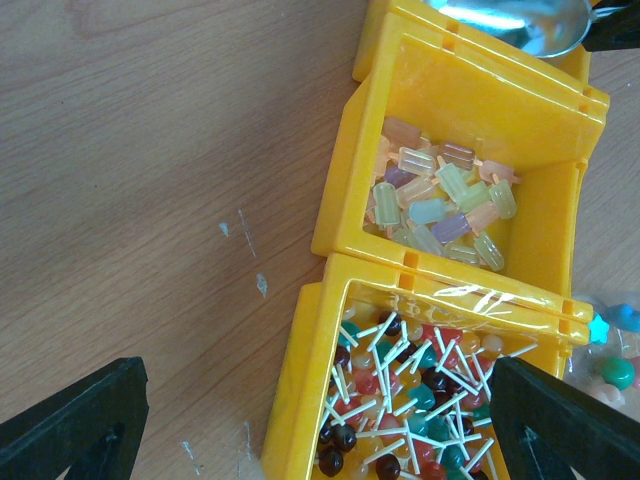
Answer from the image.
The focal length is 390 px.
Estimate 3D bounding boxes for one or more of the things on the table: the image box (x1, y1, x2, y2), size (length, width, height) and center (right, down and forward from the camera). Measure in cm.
1. yellow plastic bin: [312, 14, 609, 314]; [17.0, 12.6, 8.0]; [8.1, -2.9, 23.0] cm

